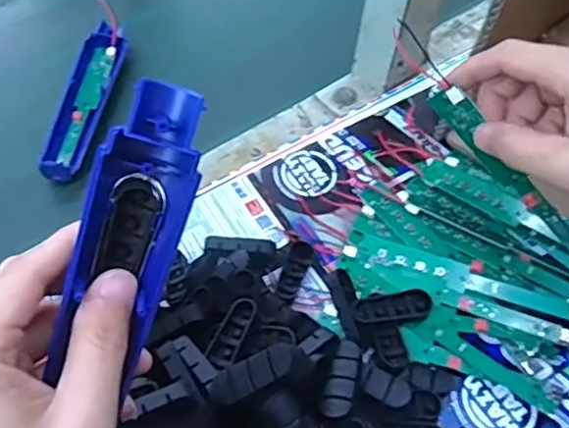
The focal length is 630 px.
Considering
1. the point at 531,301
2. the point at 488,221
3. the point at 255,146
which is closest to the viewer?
the point at 531,301

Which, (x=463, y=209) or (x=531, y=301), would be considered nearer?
(x=531, y=301)

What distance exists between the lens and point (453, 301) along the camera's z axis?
0.417 m

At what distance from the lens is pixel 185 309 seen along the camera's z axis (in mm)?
354

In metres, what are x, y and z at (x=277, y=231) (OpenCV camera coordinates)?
(-0.006, 0.011, 0.449)

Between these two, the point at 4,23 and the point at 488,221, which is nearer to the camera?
the point at 488,221

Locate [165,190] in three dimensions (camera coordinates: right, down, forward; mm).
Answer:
(-49, -10, 255)

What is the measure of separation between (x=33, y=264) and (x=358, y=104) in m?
0.345

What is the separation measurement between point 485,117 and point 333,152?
0.138 meters

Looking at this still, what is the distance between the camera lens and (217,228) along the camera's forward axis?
0.446 m

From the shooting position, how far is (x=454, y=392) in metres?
0.397

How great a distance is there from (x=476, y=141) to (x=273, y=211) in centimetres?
15.1

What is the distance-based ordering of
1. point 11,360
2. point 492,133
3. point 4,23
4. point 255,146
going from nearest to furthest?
point 11,360 < point 492,133 < point 255,146 < point 4,23

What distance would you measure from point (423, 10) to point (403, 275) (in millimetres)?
198

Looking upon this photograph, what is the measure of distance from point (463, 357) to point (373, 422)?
0.231 ft

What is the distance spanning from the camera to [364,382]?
37.9 cm

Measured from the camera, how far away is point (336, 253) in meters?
0.437

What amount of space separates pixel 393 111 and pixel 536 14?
14.4 centimetres

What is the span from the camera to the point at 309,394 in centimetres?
35.9

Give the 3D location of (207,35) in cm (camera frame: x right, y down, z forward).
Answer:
(-9.2, -21.4, 73.7)

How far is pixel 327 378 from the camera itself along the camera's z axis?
0.365 meters

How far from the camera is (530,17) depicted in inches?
20.75

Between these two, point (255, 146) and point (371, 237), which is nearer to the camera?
point (371, 237)
